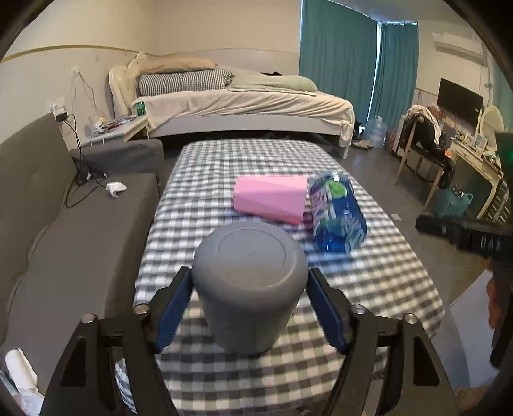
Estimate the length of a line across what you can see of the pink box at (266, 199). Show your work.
Physical span ~ 9.6 cm
Opposite edges: (233, 199), (306, 200)
Span in the image = sqrt((306 - 233)**2 + (200 - 199)**2) = 73 px
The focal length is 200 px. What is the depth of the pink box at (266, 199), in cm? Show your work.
Depth = focal length * physical span / span in the image = 200 * 9.6 / 73 = 26.3 cm
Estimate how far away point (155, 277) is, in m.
0.198
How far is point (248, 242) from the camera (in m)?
0.111
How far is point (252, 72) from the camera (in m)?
1.880
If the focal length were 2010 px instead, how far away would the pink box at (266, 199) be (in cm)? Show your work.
Depth = focal length * physical span / span in the image = 2010 * 9.6 / 73 = 264.3 cm
